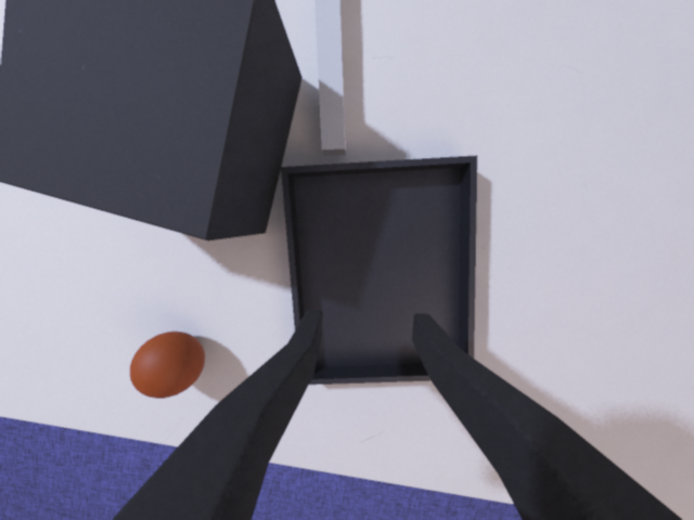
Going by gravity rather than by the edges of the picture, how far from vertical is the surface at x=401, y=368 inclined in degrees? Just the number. 3
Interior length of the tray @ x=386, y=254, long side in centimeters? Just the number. 12.8
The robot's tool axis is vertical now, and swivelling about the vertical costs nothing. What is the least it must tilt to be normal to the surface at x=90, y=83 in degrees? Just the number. 0
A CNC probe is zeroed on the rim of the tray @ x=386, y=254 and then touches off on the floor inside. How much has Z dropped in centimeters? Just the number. 1.4
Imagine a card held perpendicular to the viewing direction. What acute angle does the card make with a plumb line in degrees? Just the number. 82
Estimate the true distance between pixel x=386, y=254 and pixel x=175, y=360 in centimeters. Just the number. 14.2
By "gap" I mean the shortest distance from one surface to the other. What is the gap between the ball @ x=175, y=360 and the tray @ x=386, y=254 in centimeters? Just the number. 6.1
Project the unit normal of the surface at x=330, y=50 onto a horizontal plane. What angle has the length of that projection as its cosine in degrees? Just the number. 90
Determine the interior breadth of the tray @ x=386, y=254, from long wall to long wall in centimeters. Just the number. 10.4
